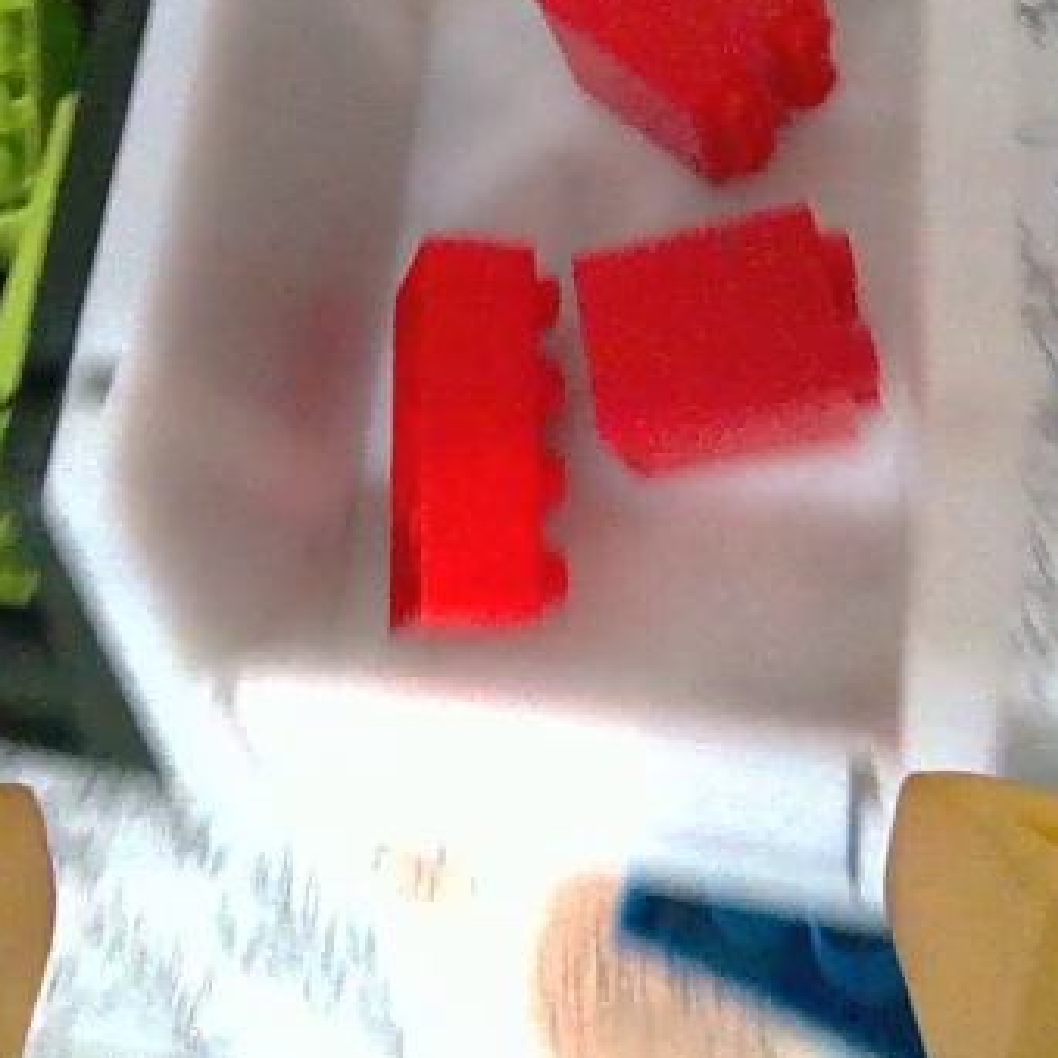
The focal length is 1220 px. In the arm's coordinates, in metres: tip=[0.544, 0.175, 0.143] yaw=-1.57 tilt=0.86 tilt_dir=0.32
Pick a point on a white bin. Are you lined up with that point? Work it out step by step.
White bin: pixel (969, 254)
Going straight down, the gripper lands at: (673, 836)
Gap right in the picture ≈ 0.046 m
Gap up in the picture ≈ 0.060 m
Picture right, in the arm's axes = (cos(yaw), sin(yaw)) = (cos(-1.57), sin(-1.57)) = (0.001, -1.000)
Picture up, in the arm's axes = (-sin(yaw), cos(yaw)) = (1.000, 0.001)
Move = gap right * picture right + gap up * picture up = 0.046 * (0.001, -1.000) + 0.060 * (1.000, 0.001) = (0.060, -0.046) m
New position = tip + move = (0.544, 0.175) + (0.060, -0.046) = (0.604, 0.129) m
Length of the move = sqrt(0.060^2 + (-0.046)^2) = 0.076 m
Lined up (within 0.02 m)? 0.076 >= 0.02, so no
